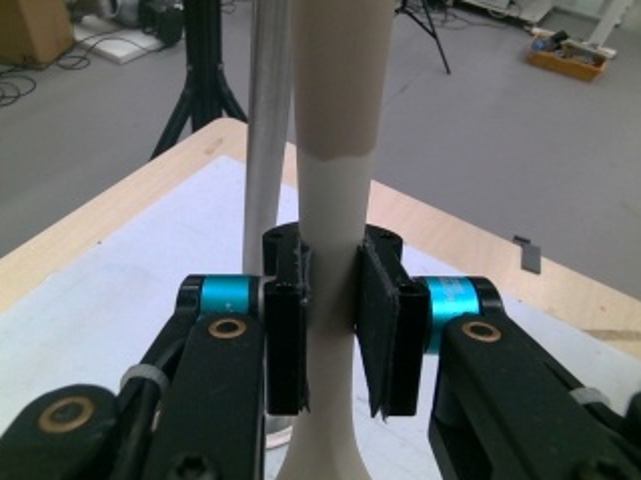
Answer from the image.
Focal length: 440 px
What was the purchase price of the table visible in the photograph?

The price of the table cannot be determined from the photograph.

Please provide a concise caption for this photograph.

Robotic gripper holding a pale vertical rod

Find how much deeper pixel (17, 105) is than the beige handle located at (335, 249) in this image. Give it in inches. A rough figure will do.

approx. 59 inches

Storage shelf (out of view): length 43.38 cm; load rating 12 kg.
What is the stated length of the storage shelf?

43.38 cm

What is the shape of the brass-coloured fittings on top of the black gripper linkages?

Circular, ring-like

